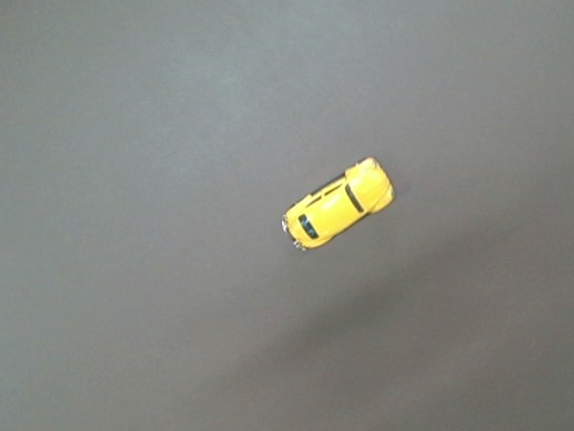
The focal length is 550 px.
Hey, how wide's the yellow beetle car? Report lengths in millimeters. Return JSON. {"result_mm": 45}
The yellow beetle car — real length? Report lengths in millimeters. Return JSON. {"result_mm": 106}
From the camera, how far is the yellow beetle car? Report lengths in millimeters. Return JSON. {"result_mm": 501}
